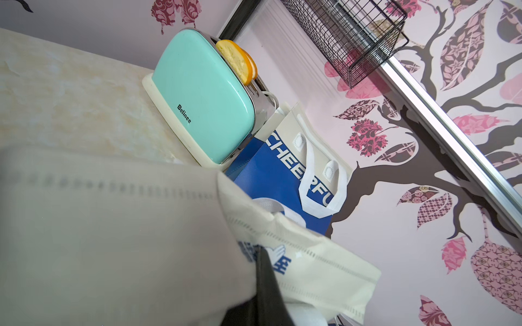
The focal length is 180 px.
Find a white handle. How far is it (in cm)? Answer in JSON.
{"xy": [312, 207], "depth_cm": 31.7}
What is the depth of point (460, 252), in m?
0.39
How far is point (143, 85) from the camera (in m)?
0.42
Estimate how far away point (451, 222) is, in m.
0.39
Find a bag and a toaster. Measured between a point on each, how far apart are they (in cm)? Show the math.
Bag: pixel (310, 189), depth ~ 32.4 cm
Toaster: pixel (214, 111), depth ~ 37.0 cm
Gap in the image plane ~ 22.7 cm
Depth gap = 37.0 - 32.4 = 4.6 cm
Straight-line distance = sqrt(gap in the image plane**2 + depth gap**2) = sqrt(22.7**2 + 4.6**2) = 23.2 cm
